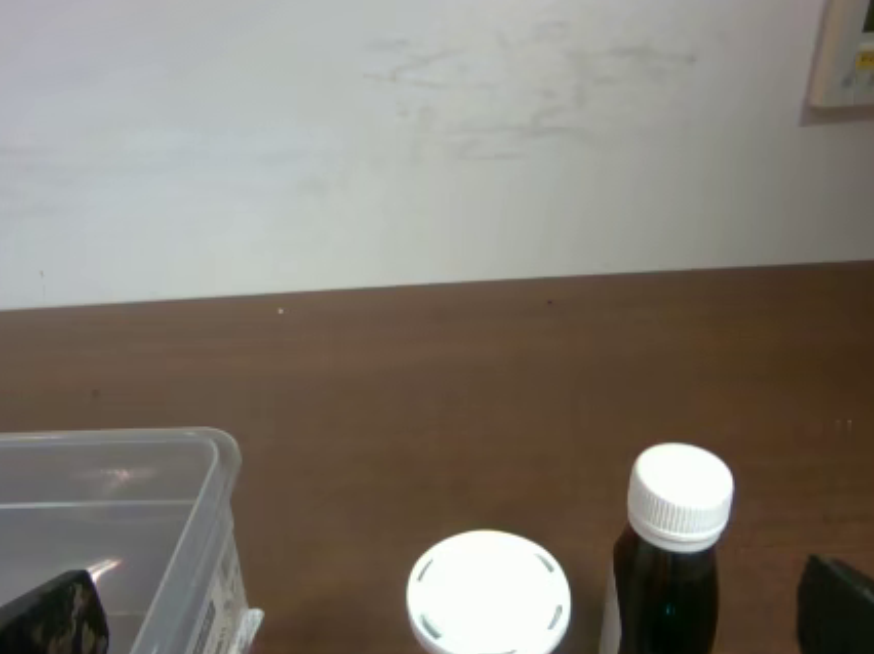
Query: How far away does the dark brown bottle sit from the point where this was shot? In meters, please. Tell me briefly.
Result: Its depth is about 0.209 metres.
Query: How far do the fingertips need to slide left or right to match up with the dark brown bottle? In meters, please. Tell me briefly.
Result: That's 0.075 metres to the right.
